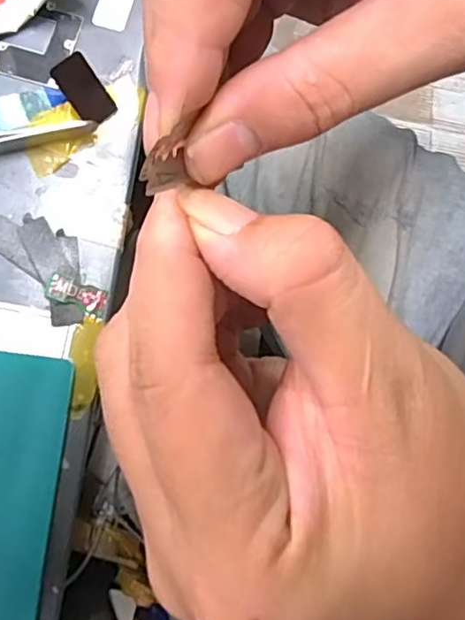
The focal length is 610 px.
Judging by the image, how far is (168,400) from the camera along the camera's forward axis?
13.5 centimetres

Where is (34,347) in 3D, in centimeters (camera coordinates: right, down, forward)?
(-6.1, 1.0, 18.7)

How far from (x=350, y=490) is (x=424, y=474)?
17mm

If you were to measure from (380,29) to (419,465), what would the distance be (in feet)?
0.315

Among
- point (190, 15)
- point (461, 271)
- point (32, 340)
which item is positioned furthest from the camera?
point (461, 271)

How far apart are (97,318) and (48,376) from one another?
0.088 feet

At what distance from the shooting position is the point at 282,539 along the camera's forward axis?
138mm

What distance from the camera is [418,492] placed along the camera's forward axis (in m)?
0.149

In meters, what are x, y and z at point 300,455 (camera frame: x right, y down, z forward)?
(0.013, 0.029, 0.147)

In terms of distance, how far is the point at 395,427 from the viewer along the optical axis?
146mm

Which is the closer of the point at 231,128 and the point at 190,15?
the point at 190,15

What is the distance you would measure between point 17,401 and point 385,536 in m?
0.094

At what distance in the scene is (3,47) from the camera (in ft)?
0.631

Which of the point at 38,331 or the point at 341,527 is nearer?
the point at 341,527

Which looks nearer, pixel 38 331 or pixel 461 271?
pixel 38 331

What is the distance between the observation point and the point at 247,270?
0.448 feet

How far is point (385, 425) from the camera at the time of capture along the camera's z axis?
0.478ft

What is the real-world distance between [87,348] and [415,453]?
95 millimetres

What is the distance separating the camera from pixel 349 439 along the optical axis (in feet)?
0.477

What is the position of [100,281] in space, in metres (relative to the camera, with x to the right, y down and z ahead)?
(-0.042, -0.010, 0.193)

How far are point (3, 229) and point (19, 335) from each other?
0.034 m

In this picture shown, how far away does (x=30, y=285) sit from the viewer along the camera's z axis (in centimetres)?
18.8

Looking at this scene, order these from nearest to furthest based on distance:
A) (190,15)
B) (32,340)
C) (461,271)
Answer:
(190,15), (32,340), (461,271)
